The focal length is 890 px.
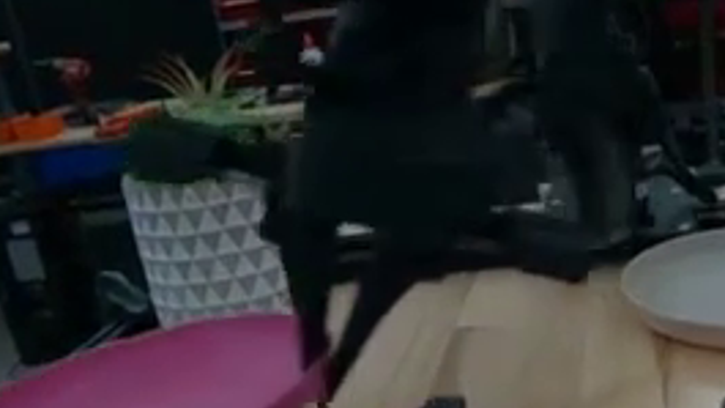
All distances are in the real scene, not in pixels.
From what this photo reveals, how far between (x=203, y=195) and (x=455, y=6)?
1.110 ft

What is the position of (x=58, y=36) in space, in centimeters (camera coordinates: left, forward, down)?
(127.6, 421.7, -70.6)

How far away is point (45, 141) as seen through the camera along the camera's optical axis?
3048 mm

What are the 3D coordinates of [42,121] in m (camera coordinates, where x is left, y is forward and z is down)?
(1.059, 3.294, -0.267)

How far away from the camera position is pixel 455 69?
1.047 ft

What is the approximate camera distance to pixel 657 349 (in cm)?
51.2

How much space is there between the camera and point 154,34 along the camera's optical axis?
13.534ft

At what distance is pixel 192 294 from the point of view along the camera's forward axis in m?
0.648

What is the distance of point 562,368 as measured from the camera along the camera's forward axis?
0.513 meters

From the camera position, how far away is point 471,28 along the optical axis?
32.4cm

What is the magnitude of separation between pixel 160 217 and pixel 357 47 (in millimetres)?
354

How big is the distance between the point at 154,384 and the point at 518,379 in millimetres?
203

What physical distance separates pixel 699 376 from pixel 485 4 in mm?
264

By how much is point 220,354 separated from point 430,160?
0.621 ft

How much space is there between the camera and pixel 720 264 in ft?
2.014

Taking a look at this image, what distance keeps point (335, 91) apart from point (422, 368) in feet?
0.906

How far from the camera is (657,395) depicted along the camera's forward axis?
18.10 inches

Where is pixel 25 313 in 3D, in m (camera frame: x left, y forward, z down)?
(1.081, 3.131, 0.370)
